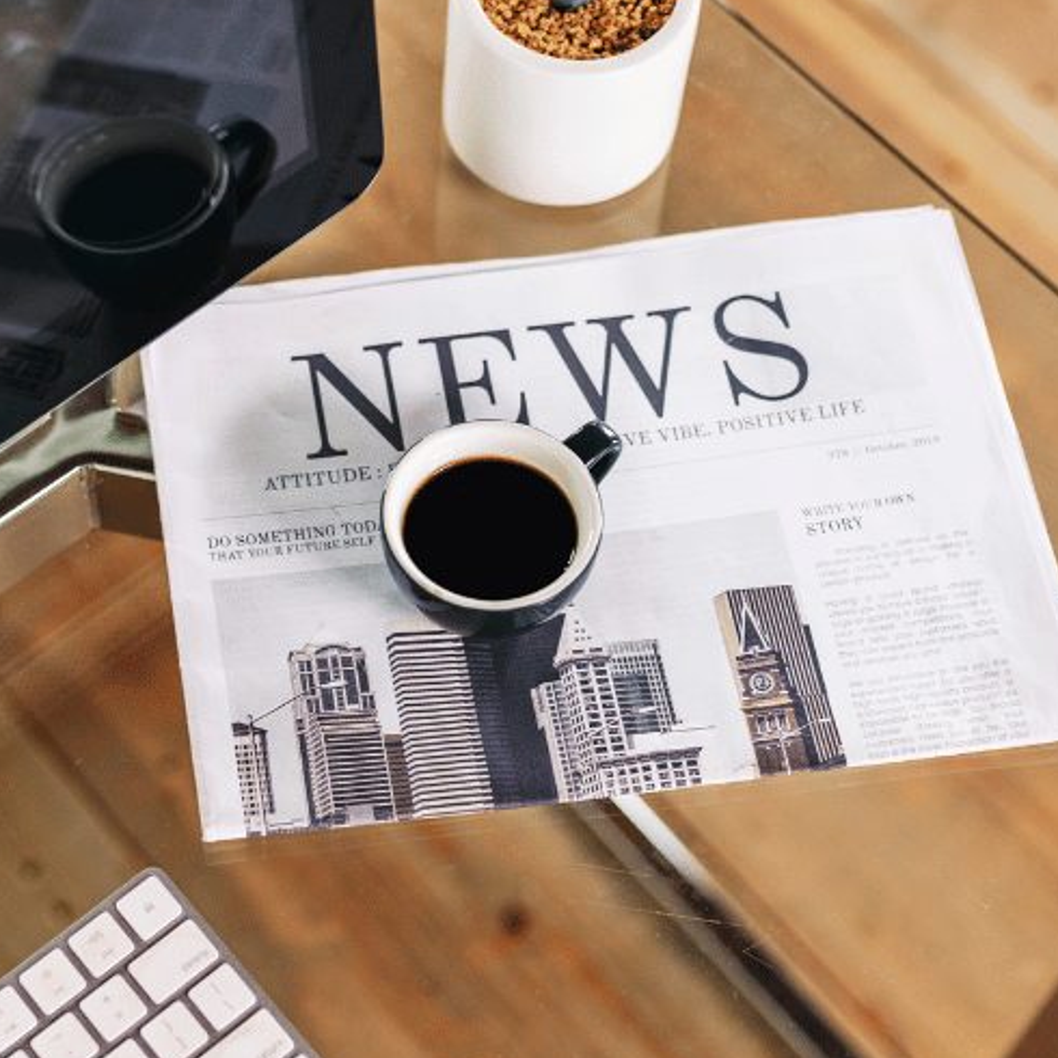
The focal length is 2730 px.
Q: So how far away from us is the white ceramic pot in this picture?
A: around 96.4 cm
Q: So how far away from us is the point at (458, 920) in this picture?
A: around 92.9 cm
Q: So how far away from us is the folded newspaper near (707, 564) in this picture?
A: around 95.2 cm
Q: So how far away from us is the point at (100, 83) in this picture?
A: around 87.5 cm
Q: So how far away from us is the point at (186, 640) in this picture?
A: around 94.7 cm
Q: So how far away from us is the point at (450, 551) in this picture?
A: around 91.5 cm
Q: For the log: distance between the white ceramic pot near (562, 96) and the folded newspaper near (707, 564)?
A: around 17.2 cm
Q: In three-dimensional space, how far apart are the point at (186, 640) and the point at (458, 920)?
A: around 13.4 cm
